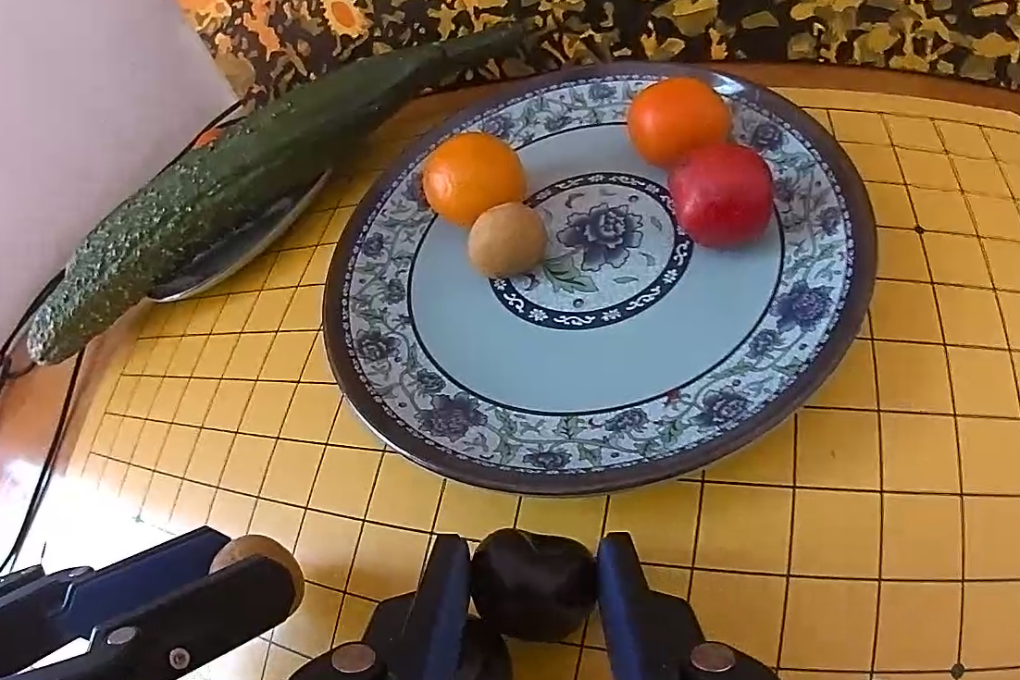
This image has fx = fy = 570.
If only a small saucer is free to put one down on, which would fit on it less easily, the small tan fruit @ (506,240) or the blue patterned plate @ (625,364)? the blue patterned plate
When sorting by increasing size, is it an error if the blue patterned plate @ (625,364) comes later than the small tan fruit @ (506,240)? no
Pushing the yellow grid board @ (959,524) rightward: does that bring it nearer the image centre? no
